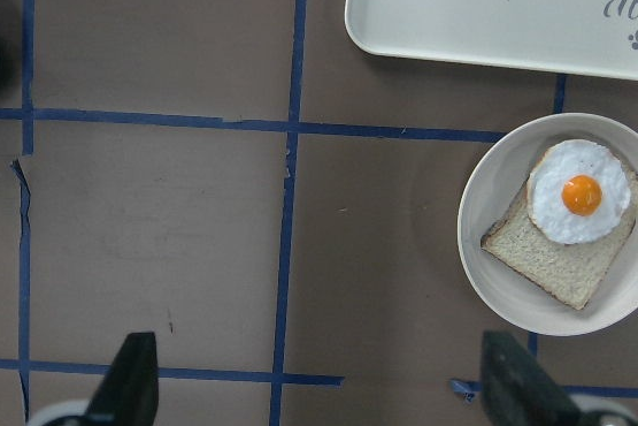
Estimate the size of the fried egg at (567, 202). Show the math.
True size: about 9.0 cm
Opposite edges: (541, 229), (614, 156)
Size in the image = sqrt((614 - 541)^2 + (229 - 156)^2) = 103 px
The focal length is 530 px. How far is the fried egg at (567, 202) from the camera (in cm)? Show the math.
Depth = focal length * true size / size in the image = 530 * 9.0 / 103 = 46.3 cm
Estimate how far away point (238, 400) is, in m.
0.507
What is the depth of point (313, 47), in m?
0.478
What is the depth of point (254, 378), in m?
0.505
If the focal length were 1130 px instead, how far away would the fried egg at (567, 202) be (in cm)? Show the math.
Depth = focal length * true size / size in the image = 1130 * 9.0 / 103 = 98.7 cm
